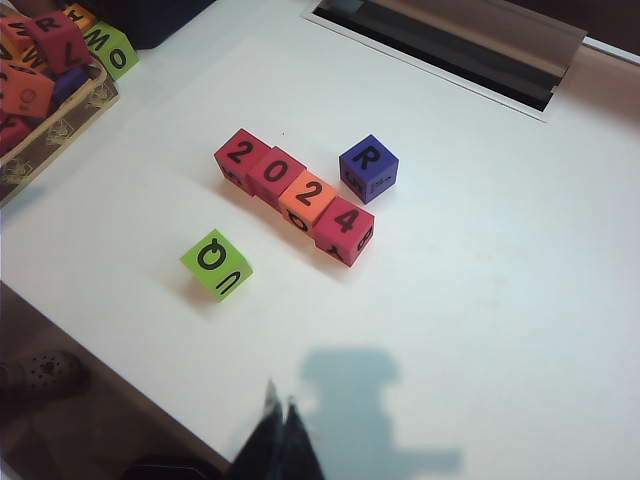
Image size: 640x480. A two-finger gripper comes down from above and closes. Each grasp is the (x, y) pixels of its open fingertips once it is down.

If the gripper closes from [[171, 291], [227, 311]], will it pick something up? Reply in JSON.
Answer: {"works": false, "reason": "slips"}

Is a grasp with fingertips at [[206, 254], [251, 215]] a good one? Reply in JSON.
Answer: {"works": false, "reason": "finger_hits_object"}

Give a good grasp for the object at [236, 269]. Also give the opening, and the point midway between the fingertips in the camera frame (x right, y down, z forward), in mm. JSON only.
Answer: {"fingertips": [[195, 285], [244, 251]], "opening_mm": 66, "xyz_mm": [-120, 34, 519]}

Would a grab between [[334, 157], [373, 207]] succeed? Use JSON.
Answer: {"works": true}

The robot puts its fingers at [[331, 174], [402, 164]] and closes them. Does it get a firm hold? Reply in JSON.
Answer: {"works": true}

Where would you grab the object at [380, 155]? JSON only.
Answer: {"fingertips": [[337, 160], [398, 187]]}

